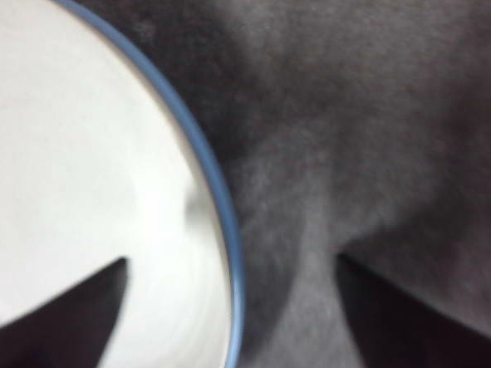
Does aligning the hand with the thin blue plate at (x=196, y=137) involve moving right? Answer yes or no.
no

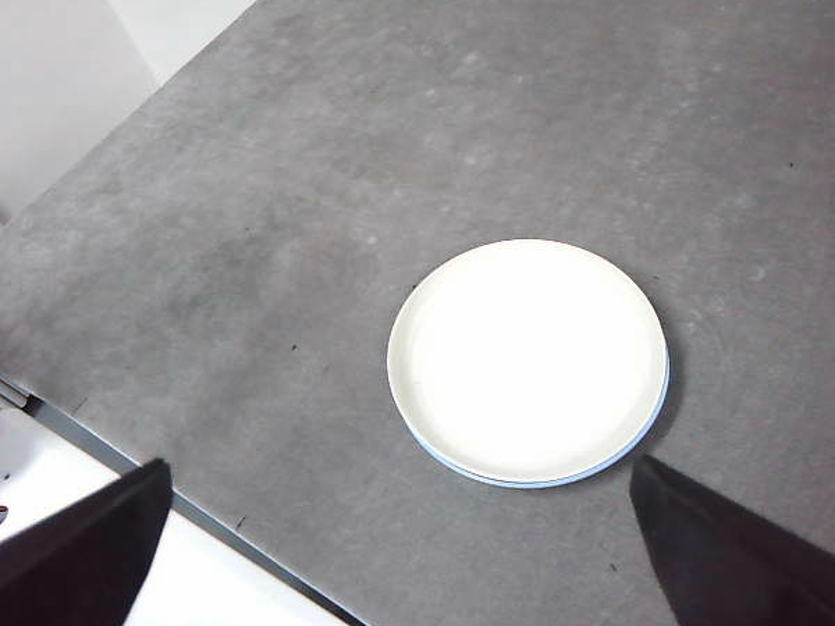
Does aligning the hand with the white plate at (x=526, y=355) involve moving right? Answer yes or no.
yes

